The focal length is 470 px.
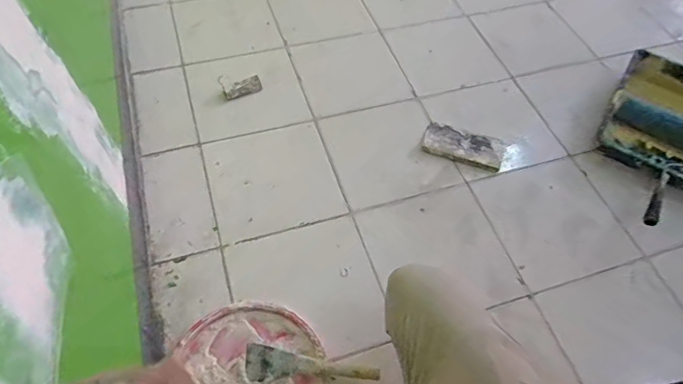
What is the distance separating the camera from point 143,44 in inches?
54.82

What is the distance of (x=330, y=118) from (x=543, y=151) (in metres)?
0.558

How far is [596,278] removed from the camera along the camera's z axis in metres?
1.012

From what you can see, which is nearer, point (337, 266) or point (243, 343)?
point (243, 343)

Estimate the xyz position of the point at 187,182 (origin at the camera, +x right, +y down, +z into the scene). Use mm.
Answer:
(-361, -21, 1096)

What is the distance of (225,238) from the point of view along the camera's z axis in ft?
3.353

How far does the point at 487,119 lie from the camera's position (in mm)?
1321

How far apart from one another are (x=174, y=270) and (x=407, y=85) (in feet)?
2.581

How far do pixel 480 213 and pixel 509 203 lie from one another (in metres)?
0.086

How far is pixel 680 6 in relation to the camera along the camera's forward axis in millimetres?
1600

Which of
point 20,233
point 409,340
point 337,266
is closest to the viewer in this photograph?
point 20,233

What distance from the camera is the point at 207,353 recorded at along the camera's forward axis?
0.874 meters

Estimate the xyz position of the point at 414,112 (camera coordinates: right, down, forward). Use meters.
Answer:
(0.192, -0.210, 1.225)

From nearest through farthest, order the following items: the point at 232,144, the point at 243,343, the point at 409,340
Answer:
the point at 409,340
the point at 243,343
the point at 232,144

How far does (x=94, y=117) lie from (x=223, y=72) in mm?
541

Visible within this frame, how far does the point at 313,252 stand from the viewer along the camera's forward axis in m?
1.008

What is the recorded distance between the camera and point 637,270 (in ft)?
3.311

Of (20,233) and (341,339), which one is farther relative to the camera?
(341,339)

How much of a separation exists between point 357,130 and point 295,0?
0.651 meters

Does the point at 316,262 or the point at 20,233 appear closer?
the point at 20,233

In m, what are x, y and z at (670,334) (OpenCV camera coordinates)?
(0.671, 0.290, 0.949)

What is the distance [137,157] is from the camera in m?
1.111

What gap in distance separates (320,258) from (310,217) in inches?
4.30
